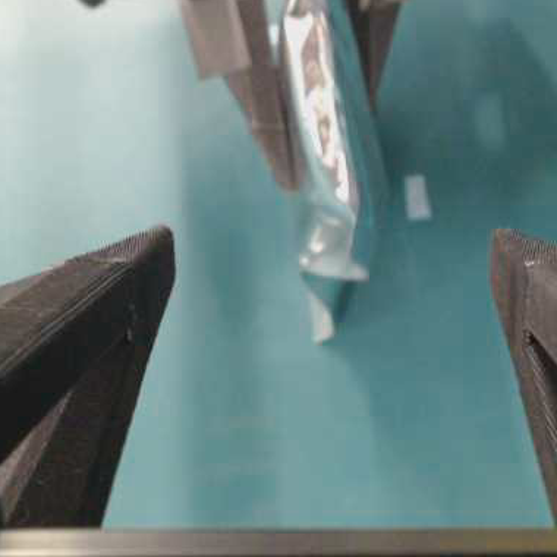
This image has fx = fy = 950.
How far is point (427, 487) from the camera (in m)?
0.363
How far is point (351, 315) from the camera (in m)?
0.381
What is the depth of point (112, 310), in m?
0.126
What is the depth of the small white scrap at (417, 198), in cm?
40.1
